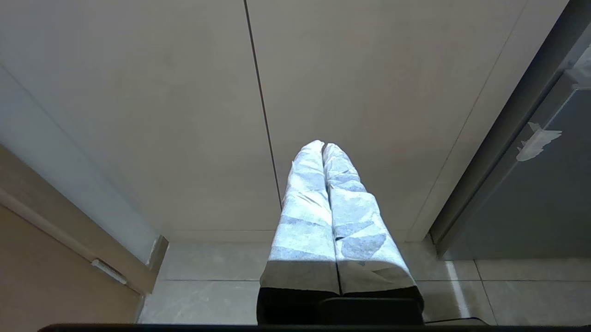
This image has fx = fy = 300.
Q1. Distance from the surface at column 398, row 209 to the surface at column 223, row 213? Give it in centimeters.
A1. Straight line: 56.7cm.

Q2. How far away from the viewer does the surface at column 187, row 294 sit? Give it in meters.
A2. The surface at column 187, row 294 sits about 1.066m away.

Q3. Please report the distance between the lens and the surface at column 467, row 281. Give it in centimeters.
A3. About 106.1cm from the camera.

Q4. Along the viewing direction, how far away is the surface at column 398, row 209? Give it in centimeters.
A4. The depth is 96.4cm.

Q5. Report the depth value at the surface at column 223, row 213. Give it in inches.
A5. 39.5in or so.

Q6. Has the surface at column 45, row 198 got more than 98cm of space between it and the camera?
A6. No

